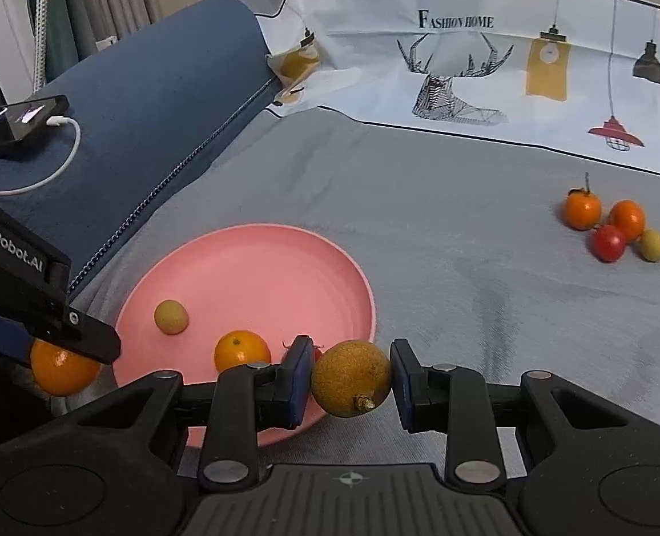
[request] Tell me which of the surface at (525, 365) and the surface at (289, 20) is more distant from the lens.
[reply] surface at (289, 20)
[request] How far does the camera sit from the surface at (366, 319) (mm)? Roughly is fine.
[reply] 294
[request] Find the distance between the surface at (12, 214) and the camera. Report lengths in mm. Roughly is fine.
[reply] 267
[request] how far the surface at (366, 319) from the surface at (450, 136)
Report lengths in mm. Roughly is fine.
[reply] 297
